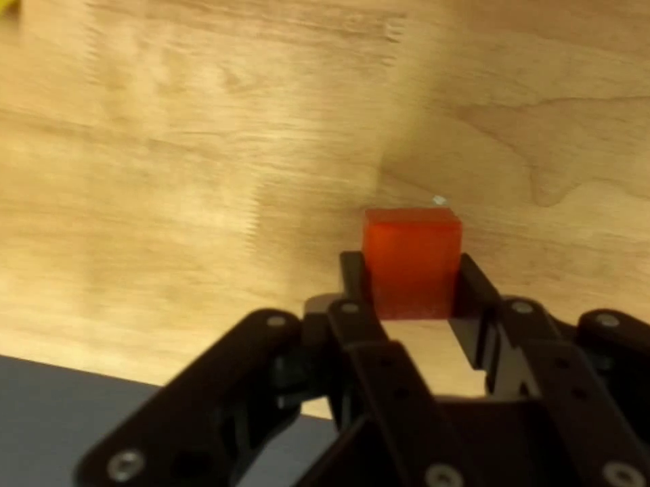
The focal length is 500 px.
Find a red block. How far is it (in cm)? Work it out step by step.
Location: (410, 234)
Edges: (412, 208), (412, 318)
Size in pixels = 318 - 208 = 110 px
Real size ≈ 3.6 cm
Depth = focal length * real size / size in pixels = 500 * 3.6 / 110 = 16.4 cm
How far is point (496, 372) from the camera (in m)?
0.128
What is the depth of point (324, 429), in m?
0.314
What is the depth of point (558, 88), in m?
0.215
